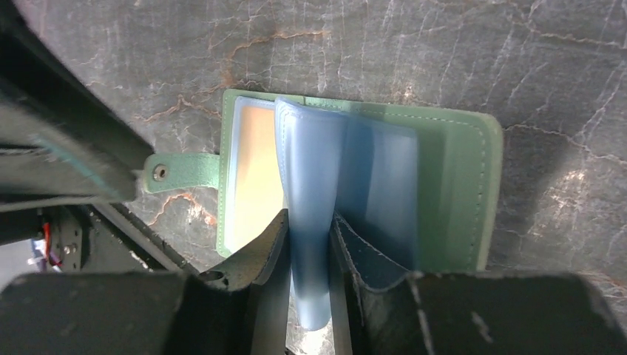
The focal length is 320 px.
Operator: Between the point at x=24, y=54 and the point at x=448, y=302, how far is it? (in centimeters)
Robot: 18.2 centimeters.
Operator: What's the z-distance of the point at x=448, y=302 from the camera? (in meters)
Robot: 0.032 meters.
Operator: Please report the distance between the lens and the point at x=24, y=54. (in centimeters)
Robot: 13.4 centimeters.
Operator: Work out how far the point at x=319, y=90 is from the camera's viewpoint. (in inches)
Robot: 6.1 inches.
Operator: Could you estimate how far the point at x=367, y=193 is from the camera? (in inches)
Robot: 5.5 inches.
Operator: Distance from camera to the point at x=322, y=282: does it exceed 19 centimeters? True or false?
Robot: False.
